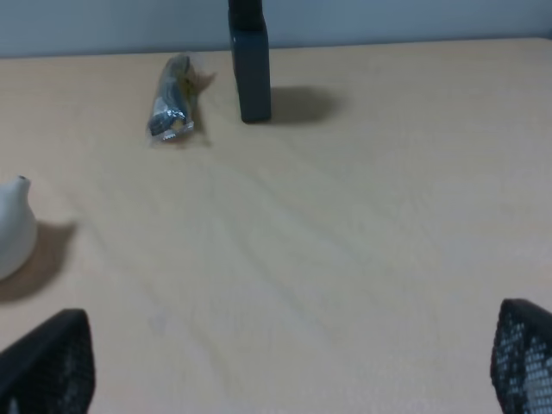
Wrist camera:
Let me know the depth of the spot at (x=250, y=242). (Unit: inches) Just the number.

17.9

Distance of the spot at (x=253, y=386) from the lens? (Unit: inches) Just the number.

14.4

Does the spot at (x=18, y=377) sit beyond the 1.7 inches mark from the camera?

Yes.

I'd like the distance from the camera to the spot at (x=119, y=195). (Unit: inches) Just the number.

19.7

